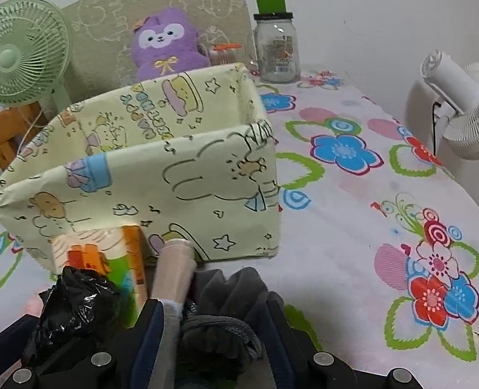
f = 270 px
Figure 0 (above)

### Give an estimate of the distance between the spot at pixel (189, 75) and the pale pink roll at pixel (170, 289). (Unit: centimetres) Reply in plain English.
They're about 19.7 cm apart.

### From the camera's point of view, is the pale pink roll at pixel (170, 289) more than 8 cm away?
Yes

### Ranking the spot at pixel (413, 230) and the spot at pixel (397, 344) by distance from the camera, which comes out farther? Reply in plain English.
Probably the spot at pixel (413, 230).

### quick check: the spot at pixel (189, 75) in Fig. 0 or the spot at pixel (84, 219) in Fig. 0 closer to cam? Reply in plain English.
The spot at pixel (84, 219) in Fig. 0, it seems.

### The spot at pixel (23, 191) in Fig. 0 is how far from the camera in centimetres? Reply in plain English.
Maybe 12.6 cm.

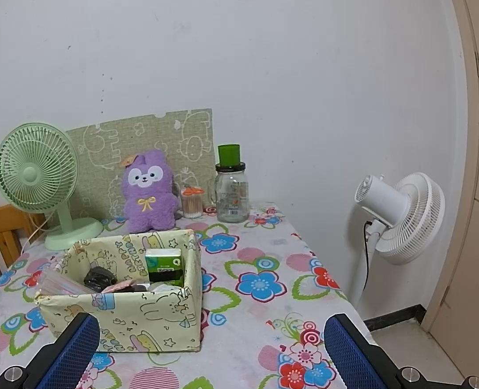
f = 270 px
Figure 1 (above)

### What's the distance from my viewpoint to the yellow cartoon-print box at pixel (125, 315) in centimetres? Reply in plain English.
It's about 25.4 cm away.

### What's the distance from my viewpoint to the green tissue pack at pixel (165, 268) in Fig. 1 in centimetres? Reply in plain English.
I'd say 36.5 cm.

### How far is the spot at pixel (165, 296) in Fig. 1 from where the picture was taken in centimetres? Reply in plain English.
The spot at pixel (165, 296) in Fig. 1 sits about 25.3 cm away.

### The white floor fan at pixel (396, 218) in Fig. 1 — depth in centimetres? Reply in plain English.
I'd say 68.9 cm.

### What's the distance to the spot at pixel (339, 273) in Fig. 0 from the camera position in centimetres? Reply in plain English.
I'd estimate 16.9 cm.

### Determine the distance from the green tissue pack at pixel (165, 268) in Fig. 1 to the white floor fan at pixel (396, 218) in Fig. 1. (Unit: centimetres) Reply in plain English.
Just about 64.7 cm.

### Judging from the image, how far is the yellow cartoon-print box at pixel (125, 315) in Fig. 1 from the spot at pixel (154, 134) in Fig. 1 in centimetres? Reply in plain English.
I get 56.1 cm.

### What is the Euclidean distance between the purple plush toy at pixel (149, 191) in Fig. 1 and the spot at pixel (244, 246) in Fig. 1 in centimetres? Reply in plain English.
approx 27.0 cm

